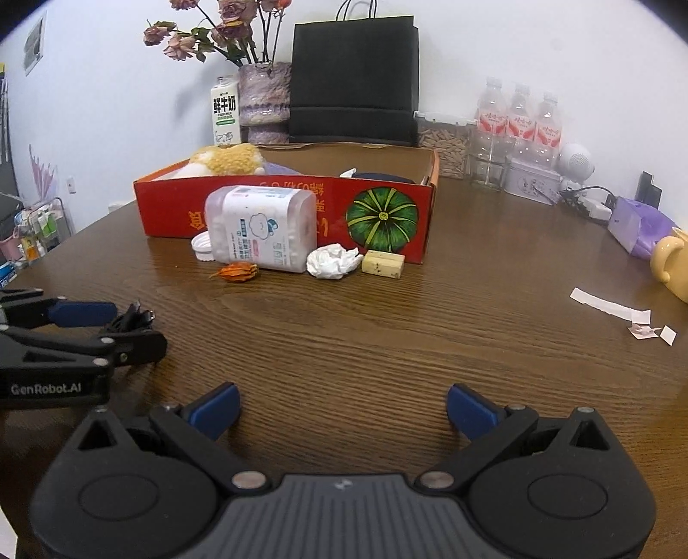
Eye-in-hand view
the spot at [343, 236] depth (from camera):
10.7 inches
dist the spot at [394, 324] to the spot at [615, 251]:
16.0 inches
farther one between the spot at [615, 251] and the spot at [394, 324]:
The spot at [615, 251]
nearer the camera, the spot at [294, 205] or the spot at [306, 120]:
The spot at [294, 205]
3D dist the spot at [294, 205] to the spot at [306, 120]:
18.9 inches
